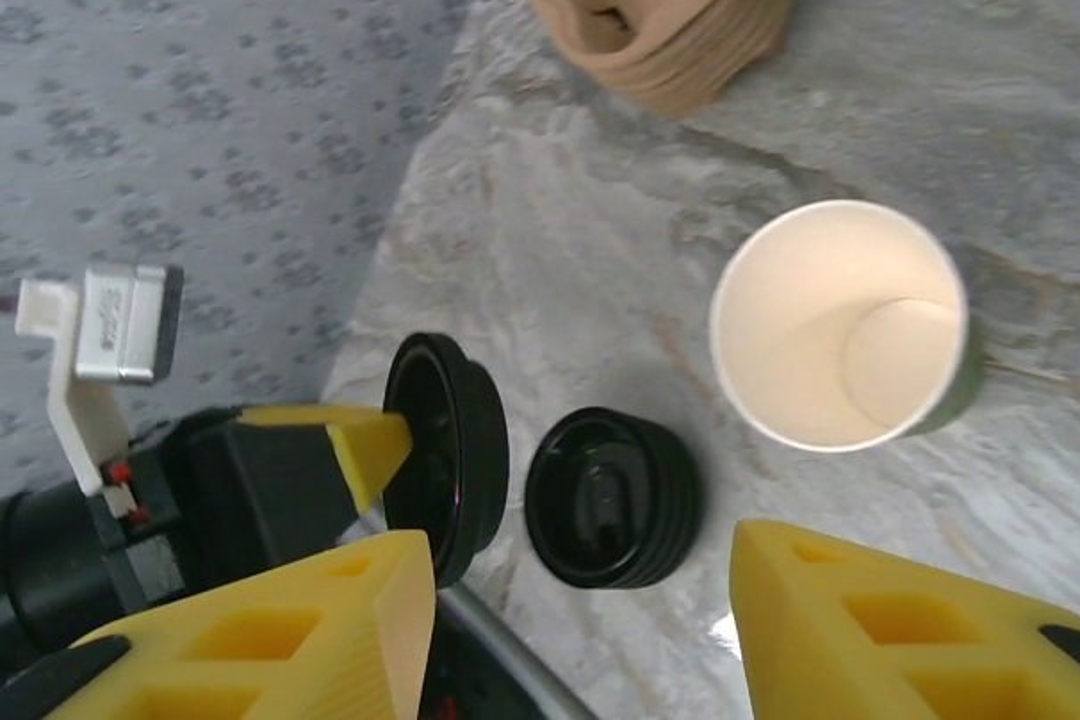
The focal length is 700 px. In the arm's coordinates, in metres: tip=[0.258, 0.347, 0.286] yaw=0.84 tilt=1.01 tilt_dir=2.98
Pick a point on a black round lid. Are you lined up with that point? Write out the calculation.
Black round lid: pixel (457, 398)
Where the gripper would land if lowered straight down: (999, 544)
Error right in the picture ~ -0.111 m
Error up in the picture ~ 0.049 m
Picture right, in the arm's axes = (cos(yaw), sin(yaw)) = (cos(0.84), sin(0.84)) = (0.667, 0.745)
Picture up, in the arm's axes = (-sin(yaw), cos(yaw)) = (-0.745, 0.667)
Move = error right * picture right + error up * picture up = -0.111 * (0.667, 0.745) + 0.049 * (-0.745, 0.667) = (-0.111, -0.050) m
Target = tip + move = (0.258, 0.347) + (-0.111, -0.050) = (0.147, 0.297) m
Length of the move = sqrt((-0.111)**2 + (-0.050)**2) = 0.122 m
Lined up (within 0.02 m)? 0.122 >= 0.02, so no
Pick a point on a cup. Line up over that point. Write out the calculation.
Cup: pixel (845, 350)
Where the gripper would land if lowered straight down: (999, 544)
Error right in the picture ~ -0.048 m
Error up in the picture ~ 0.091 m
Picture right, in the arm's axes = (cos(yaw), sin(yaw)) = (cos(0.84), sin(0.84)) = (0.667, 0.745)
Picture up, in the arm's axes = (-sin(yaw), cos(yaw)) = (-0.745, 0.667)
Move = error right * picture right + error up * picture up = -0.048 * (0.667, 0.745) + 0.091 * (-0.745, 0.667) = (-0.100, 0.025) m
Target = tip + move = (0.258, 0.347) + (-0.100, 0.025) = (0.158, 0.372) m
Length of the move = sqrt((-0.100)**2 + 0.025**2) = 0.103 m
Lined up before the move (within 0.02 m)? 0.103 >= 0.02, so no
